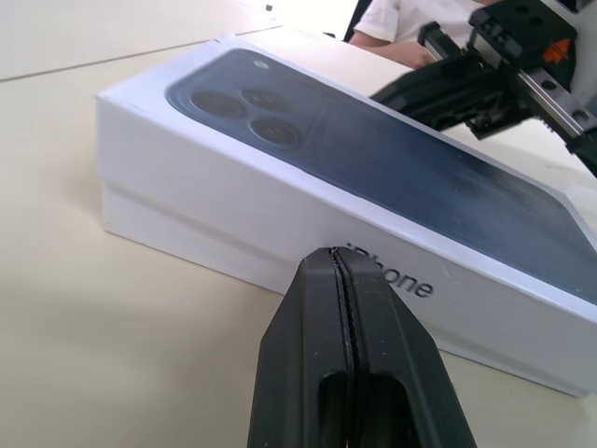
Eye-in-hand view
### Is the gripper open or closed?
It is closed.

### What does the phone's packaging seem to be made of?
Cardboard

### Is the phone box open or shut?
The phone box is shut.

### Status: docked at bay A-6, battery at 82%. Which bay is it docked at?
Bay A-6

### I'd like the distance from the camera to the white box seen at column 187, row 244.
116mm

